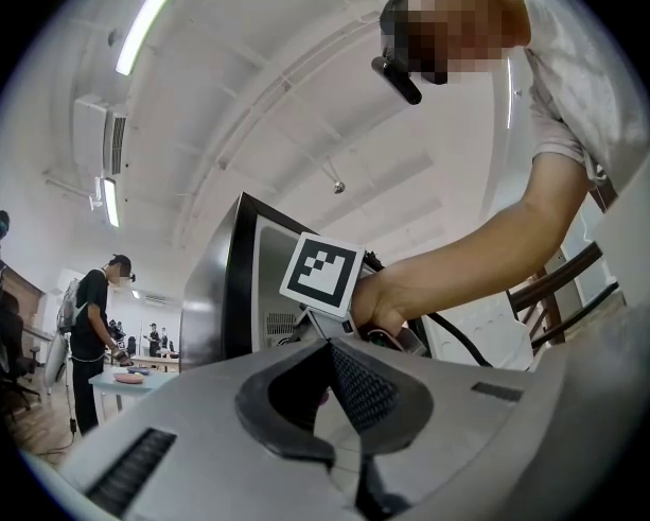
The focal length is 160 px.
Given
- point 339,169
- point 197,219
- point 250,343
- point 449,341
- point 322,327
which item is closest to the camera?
point 250,343

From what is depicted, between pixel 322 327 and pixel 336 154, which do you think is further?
pixel 336 154

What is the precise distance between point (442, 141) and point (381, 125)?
130.6cm

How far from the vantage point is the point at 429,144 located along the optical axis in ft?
7.525

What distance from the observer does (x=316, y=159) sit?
8.260 ft

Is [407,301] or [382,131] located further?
[382,131]

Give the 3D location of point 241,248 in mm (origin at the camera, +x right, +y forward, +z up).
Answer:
(-77, 137, 10)

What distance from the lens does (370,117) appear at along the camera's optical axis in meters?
1.936

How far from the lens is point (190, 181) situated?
2.229 meters

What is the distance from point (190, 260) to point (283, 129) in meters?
4.010

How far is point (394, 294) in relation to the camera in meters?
0.146

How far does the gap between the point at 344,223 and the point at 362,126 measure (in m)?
2.292

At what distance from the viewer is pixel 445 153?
2.316 metres

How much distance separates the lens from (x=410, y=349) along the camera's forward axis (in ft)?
0.463

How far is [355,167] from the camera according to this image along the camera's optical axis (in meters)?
2.729

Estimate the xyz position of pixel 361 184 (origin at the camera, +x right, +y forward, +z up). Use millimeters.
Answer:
(751, 3088, 1595)

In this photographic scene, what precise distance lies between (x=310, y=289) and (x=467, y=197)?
162.87 inches

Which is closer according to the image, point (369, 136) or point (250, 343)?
point (250, 343)

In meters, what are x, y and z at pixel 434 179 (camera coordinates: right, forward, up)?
(2.464, 2.945, 1.813)

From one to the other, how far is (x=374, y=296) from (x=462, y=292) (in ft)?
0.302

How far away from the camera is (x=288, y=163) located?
99.06 inches

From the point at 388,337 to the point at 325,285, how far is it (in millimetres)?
85

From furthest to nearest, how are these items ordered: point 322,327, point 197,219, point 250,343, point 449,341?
point 197,219, point 449,341, point 322,327, point 250,343
